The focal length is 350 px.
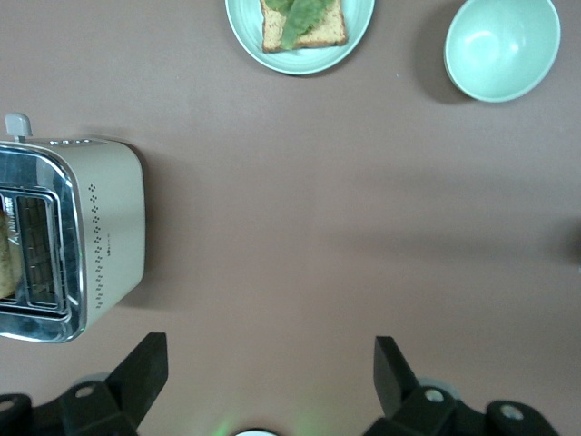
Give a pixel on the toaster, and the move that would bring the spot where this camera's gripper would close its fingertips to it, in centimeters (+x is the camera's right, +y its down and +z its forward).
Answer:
[73, 236], offset (-24.5, -4.5, 24.2)

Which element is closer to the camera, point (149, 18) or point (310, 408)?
point (149, 18)

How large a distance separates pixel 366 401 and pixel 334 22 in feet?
2.066

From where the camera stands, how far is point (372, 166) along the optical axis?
53.6 centimetres

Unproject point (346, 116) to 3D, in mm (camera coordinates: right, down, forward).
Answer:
(78, -156, 521)

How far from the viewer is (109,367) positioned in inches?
26.30

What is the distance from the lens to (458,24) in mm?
448

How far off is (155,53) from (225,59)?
10.5 cm

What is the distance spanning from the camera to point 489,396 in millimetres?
623

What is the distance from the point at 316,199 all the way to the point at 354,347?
0.897 ft

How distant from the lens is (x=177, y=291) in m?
0.615

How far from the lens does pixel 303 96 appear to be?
20.39 inches

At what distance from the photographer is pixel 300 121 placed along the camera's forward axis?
1.729ft

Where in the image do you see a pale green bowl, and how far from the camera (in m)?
(501, 47), 0.471 m

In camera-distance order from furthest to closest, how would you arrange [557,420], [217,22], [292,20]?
[557,420], [217,22], [292,20]

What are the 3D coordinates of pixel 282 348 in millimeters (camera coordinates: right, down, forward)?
(-19, 226, 629)

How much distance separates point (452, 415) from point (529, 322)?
60.9 centimetres

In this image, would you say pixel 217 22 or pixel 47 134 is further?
pixel 47 134

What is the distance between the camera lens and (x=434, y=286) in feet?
1.899
